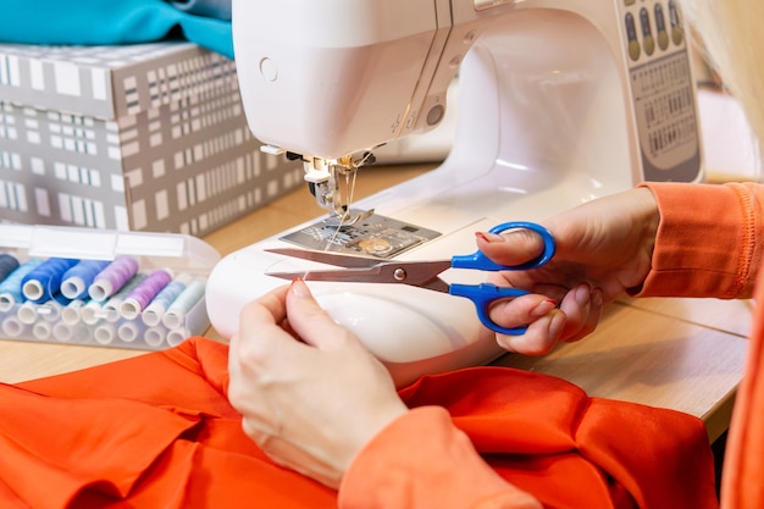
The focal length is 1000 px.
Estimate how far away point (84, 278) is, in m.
1.080
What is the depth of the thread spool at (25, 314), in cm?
106.0
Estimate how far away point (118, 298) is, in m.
1.071
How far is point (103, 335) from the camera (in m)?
1.056
